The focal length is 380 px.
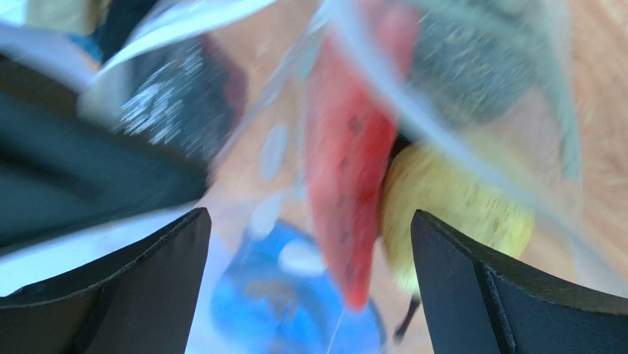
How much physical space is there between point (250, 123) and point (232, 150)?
6.4 cm

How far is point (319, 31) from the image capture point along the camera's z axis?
1.146 ft

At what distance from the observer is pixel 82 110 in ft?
0.407

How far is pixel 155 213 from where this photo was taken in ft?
0.450

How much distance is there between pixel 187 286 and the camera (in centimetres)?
12.3

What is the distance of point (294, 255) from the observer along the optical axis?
1.629 feet

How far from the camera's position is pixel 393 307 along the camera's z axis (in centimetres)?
45.7

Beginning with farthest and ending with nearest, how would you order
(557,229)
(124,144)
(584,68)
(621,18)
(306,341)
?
1. (306,341)
2. (557,229)
3. (584,68)
4. (621,18)
5. (124,144)

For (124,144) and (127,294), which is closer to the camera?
(127,294)

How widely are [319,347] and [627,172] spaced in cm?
36.8

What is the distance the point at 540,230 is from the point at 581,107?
104mm

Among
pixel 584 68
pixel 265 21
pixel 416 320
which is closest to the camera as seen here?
pixel 584 68

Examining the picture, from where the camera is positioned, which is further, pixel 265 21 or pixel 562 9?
pixel 265 21

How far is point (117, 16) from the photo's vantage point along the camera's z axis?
0.476 meters

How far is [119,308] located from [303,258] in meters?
0.422

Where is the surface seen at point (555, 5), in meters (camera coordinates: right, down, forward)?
(0.151, -0.107, 0.236)

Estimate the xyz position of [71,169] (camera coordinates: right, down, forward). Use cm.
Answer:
(-8.0, -0.3, 12.5)

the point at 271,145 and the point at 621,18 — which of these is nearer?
the point at 621,18

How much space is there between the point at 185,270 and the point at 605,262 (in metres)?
0.311

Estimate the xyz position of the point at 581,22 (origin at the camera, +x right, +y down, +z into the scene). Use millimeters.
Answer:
(164, -95, 233)

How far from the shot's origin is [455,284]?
10.5cm

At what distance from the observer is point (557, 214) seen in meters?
0.293

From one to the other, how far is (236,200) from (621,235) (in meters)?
0.443
